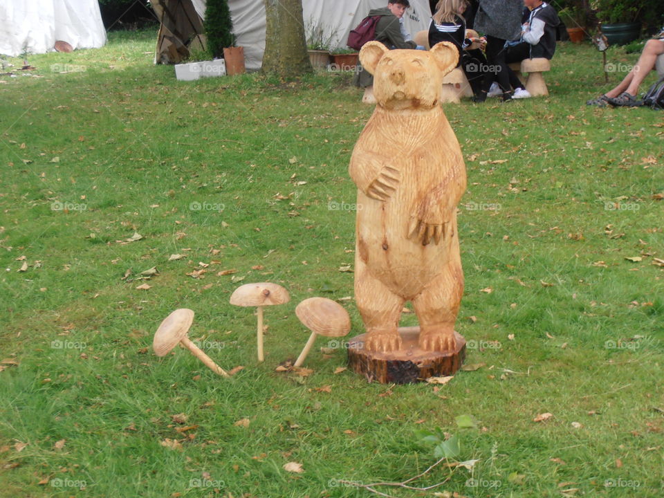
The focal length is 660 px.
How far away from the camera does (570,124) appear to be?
8.98 m

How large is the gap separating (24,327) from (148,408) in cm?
176

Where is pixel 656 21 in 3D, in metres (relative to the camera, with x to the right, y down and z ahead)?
(7.60, -5.34, 15.48)

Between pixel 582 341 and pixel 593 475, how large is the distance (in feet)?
4.60

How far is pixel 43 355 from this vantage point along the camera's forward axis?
443cm

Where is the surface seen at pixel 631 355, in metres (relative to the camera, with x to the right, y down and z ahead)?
(1.86, 0.66, 4.11)

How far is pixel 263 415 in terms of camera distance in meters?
3.64

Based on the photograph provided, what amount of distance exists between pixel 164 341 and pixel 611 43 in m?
15.4

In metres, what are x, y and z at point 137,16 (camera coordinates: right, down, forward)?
(-7.74, -9.22, 26.23)

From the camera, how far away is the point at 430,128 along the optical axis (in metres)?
3.61

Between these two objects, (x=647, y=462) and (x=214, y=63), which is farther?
(x=214, y=63)

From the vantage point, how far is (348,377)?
3.99 metres

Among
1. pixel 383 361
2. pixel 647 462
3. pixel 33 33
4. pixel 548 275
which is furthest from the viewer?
pixel 33 33

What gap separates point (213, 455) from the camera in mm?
3348

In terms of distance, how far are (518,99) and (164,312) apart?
7.40m

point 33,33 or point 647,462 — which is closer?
point 647,462

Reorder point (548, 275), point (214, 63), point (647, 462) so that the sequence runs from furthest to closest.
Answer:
point (214, 63)
point (548, 275)
point (647, 462)

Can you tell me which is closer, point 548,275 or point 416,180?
point 416,180

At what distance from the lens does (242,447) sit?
339cm

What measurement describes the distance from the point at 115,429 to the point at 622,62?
13.1 m

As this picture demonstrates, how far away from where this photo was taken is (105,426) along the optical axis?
3.62m

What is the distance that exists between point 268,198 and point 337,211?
1.00m

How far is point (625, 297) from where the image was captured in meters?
4.86
